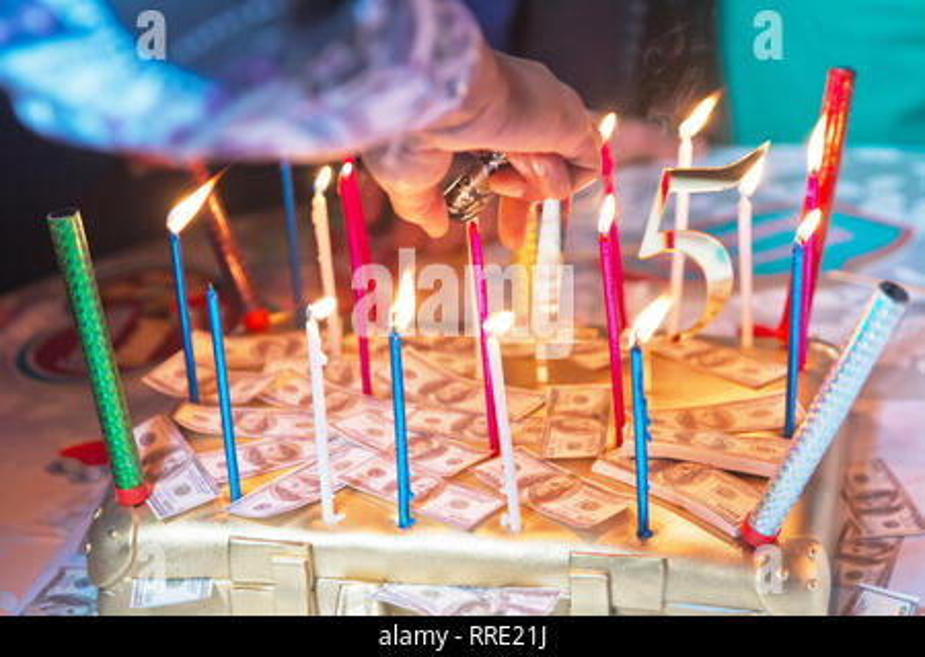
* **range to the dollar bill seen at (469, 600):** 53.8 centimeters
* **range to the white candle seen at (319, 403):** 54.4 centimeters
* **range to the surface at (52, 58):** 39.6 centimeters
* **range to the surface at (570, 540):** 53.9 centimeters
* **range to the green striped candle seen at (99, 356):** 55.5 centimeters
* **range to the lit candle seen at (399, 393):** 53.9 centimeters
